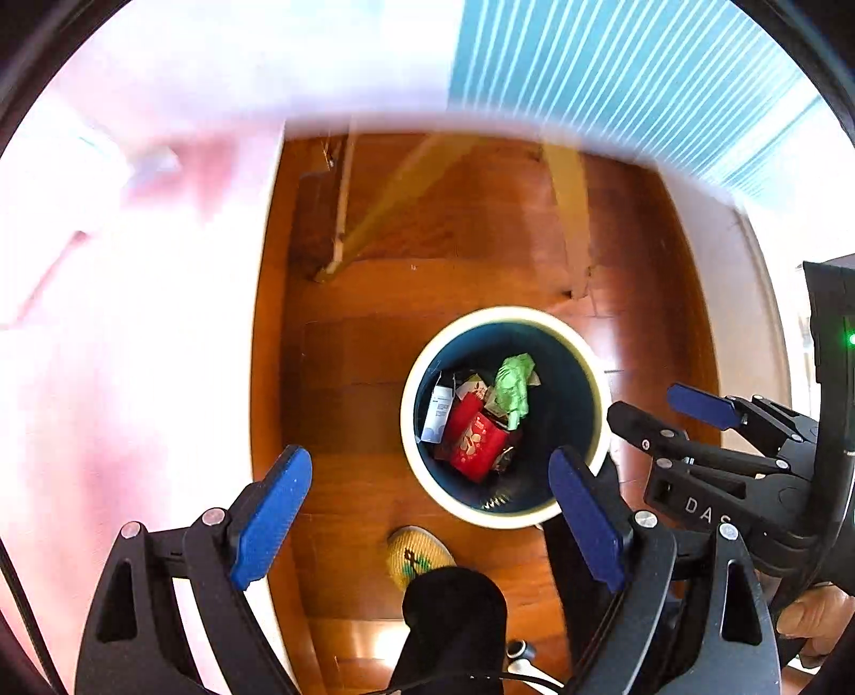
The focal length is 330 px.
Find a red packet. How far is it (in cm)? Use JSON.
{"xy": [482, 442], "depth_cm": 45.5}
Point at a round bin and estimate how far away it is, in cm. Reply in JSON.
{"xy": [568, 406], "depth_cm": 39.4}
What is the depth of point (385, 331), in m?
0.583
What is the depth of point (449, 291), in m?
0.606
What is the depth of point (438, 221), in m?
0.629
